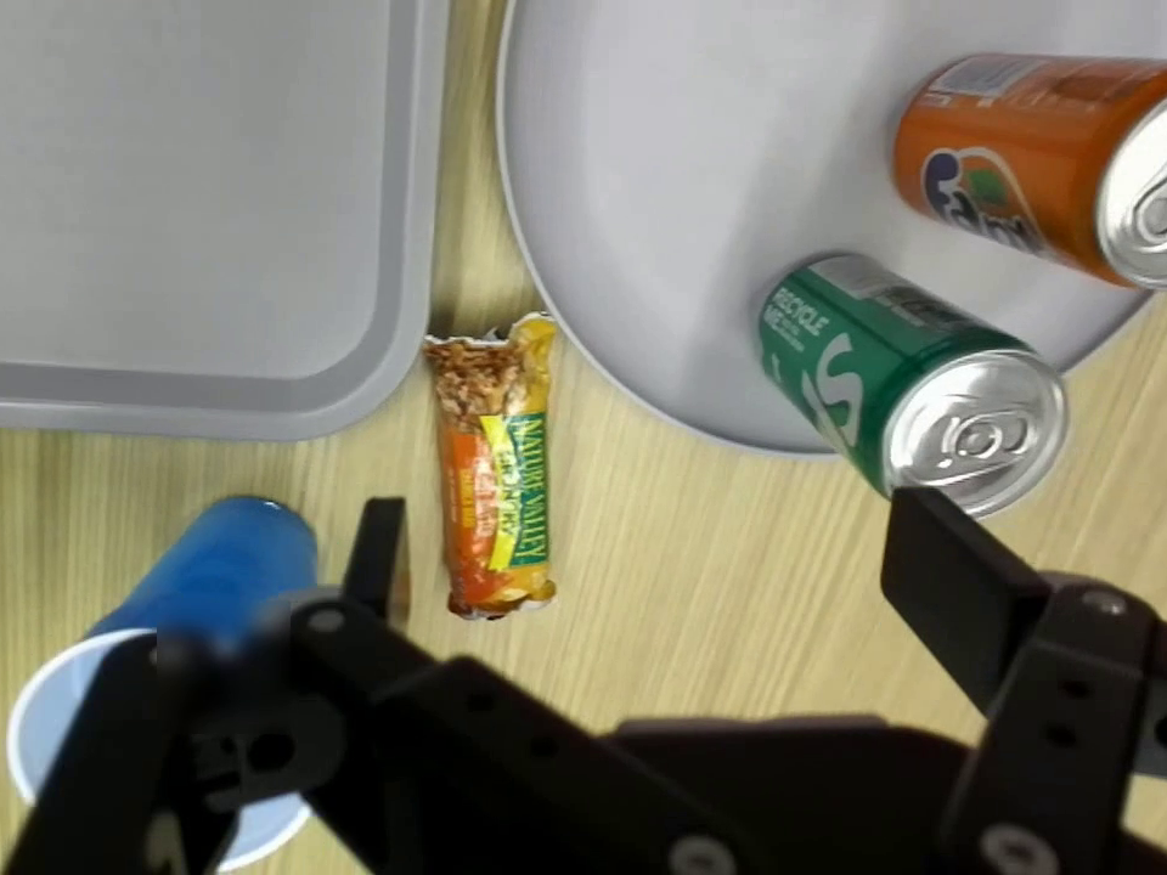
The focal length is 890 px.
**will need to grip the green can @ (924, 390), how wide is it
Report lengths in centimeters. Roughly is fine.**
Approximately 6 cm.

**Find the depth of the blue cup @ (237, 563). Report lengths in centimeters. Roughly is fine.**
Approximately 31 cm.

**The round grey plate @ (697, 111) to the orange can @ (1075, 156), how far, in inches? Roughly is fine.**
Approximately 5 in.

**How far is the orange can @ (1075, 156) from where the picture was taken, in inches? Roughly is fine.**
Approximately 9 in.

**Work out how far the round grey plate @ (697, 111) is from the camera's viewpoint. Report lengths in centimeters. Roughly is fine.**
Approximately 31 cm.

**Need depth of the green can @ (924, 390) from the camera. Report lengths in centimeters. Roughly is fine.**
Approximately 24 cm.

